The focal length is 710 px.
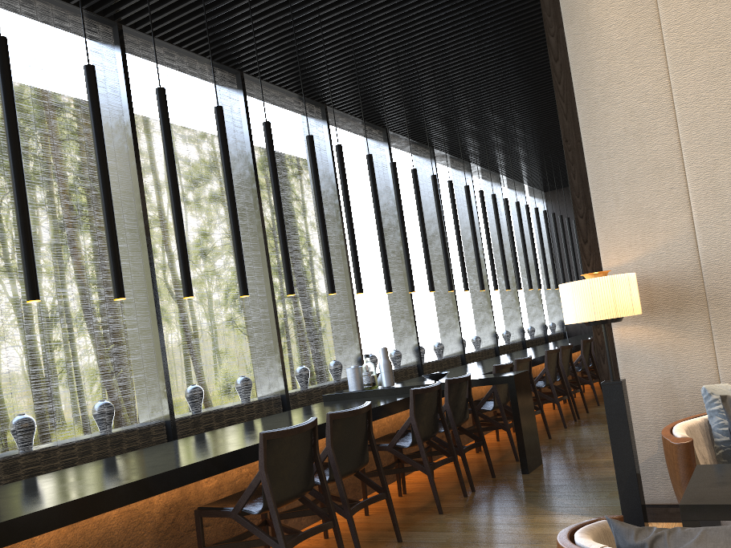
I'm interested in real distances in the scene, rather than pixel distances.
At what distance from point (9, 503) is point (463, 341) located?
842cm

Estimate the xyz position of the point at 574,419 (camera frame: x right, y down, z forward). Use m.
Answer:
(2.26, 1.57, 7.66)

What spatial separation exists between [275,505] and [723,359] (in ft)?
7.72

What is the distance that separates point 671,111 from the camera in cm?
378

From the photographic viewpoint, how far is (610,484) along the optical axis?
4.70 m

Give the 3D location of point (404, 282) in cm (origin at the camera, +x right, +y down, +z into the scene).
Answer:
(51, 11, 942)

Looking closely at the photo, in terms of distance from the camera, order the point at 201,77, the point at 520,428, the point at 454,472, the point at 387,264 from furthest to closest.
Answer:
the point at 201,77
the point at 387,264
the point at 454,472
the point at 520,428

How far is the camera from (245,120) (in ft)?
22.8

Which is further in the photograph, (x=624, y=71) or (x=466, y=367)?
(x=466, y=367)

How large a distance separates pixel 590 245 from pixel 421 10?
10.6 feet

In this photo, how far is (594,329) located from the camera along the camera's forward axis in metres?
3.92

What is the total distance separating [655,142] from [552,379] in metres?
4.01

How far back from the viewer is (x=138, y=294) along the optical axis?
18.2 ft

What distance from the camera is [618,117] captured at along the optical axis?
3902 millimetres

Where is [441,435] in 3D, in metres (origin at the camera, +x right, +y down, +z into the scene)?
(0.72, 1.53, 6.68)

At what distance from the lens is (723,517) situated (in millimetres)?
2155

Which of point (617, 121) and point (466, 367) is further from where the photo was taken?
point (466, 367)

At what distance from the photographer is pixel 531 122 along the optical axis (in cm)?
1029

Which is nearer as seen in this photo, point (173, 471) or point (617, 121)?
point (173, 471)

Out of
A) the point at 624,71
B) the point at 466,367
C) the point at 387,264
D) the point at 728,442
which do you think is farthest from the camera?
the point at 466,367

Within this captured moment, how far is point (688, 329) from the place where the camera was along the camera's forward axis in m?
3.71

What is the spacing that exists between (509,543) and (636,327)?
1.34m

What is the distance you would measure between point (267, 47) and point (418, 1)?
1.42m
